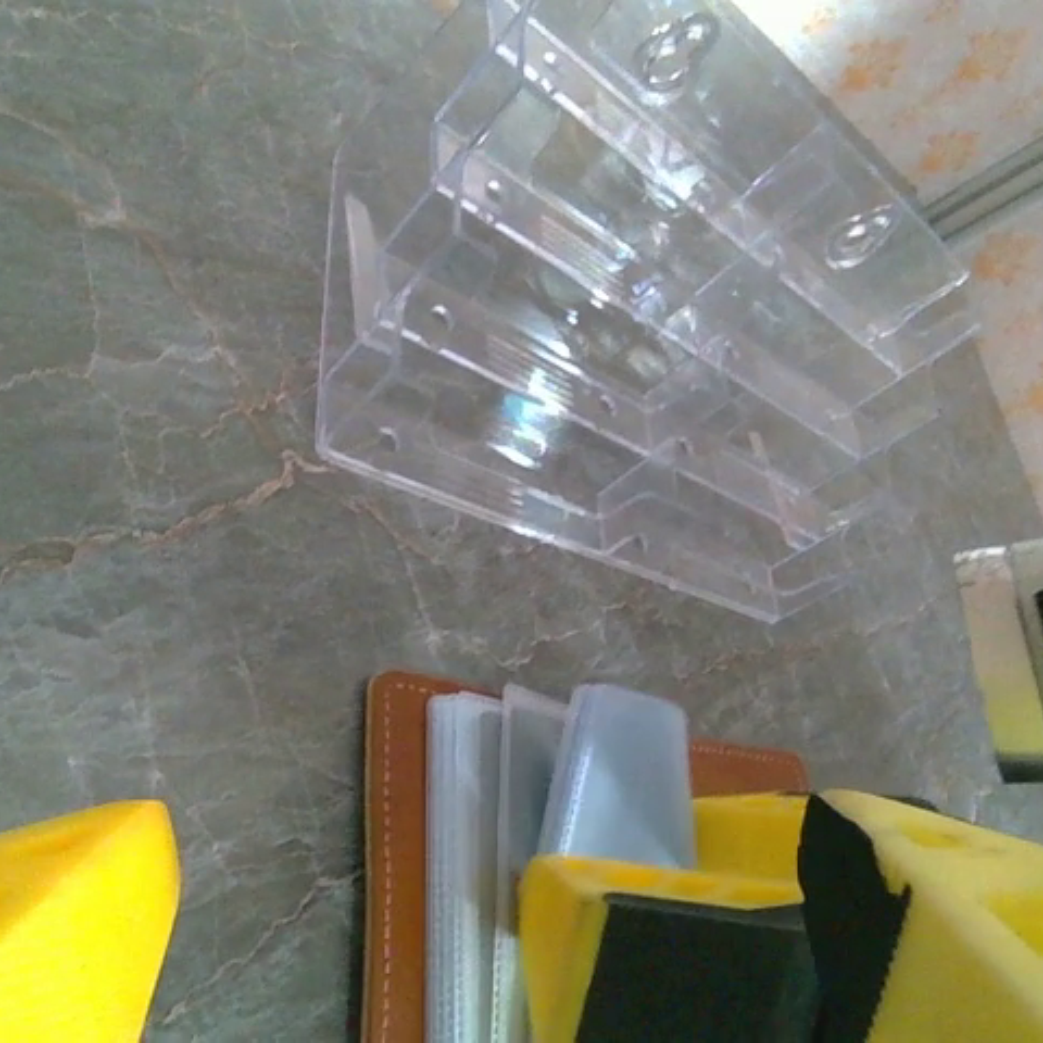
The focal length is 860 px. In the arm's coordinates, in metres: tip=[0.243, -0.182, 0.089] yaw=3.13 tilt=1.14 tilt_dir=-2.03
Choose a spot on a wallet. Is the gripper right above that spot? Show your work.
Wallet: at (394, 715)
Going straight down, the gripper lands at: (168, 895)
Gap right in the image ≈ 0.044 m
Gap up in the image ≈ 0.041 m
Image right, in the arm's axes = (cos(yaw), sin(yaw)) = (cos(3.13), sin(3.13)) = (-1.000, 0.012)
Image up, in the arm's axes = (-sin(yaw), cos(yaw)) = (-0.012, -1.000)
Move = gap right · image right + gap up · image up = 0.044 · (-1.000, 0.012) + 0.041 · (-0.012, -1.000) = (-0.044, -0.040) m
Goal = tip + move = (0.243, -0.182) + (-0.044, -0.040) = (0.199, -0.222) m
Distance to move = √((-0.044)² + (-0.040)²) = 0.059 m
Lined up (within 0.02 m)? 0.059 ≥ 0.02, so no
